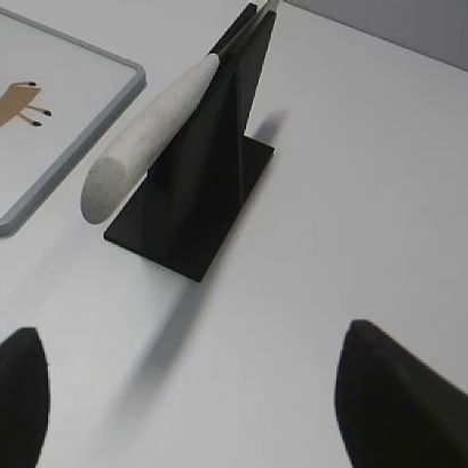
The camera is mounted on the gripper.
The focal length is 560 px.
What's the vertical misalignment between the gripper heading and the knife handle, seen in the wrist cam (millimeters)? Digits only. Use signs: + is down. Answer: -15
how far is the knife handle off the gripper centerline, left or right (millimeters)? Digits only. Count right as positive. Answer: -21
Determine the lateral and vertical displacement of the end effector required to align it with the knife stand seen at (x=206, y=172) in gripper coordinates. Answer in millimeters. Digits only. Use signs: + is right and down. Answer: 12, 38
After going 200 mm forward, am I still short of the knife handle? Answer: no
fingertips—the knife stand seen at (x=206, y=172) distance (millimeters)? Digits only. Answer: 287
